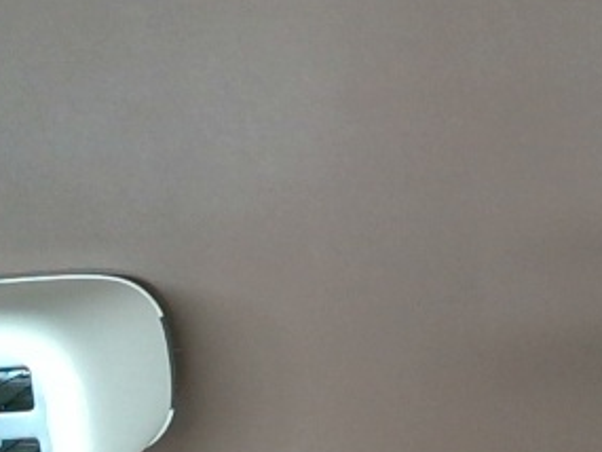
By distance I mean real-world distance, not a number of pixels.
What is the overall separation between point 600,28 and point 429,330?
0.254m

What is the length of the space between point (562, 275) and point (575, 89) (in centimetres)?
13.7

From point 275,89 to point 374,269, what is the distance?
150 mm

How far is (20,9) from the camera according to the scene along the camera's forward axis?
24.82 inches

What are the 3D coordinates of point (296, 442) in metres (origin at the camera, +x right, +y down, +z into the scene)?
(-0.002, 0.165, 0.623)

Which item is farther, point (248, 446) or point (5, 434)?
point (248, 446)

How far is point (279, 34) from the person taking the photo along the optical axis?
606mm

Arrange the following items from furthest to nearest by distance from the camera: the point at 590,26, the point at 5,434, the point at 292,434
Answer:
the point at 292,434, the point at 590,26, the point at 5,434

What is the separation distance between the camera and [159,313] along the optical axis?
2.058 feet

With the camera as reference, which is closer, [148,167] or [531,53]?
[531,53]

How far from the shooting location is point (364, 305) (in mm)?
609

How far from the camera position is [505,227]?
1.942 feet

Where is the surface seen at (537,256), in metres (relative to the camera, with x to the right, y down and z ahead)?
(0.175, 0.023, 0.590)

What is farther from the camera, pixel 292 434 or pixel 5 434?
pixel 292 434

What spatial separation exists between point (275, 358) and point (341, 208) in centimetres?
12.3

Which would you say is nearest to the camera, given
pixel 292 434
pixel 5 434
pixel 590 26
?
pixel 5 434

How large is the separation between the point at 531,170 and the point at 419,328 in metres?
0.144

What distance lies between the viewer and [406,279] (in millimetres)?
604

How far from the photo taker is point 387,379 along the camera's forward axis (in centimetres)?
61.0

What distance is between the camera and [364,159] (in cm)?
60.3

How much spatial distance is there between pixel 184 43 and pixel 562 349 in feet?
1.175

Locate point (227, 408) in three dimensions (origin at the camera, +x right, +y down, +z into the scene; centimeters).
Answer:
(-5.4, 13.9, 62.9)

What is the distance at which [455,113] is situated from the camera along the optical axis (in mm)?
592
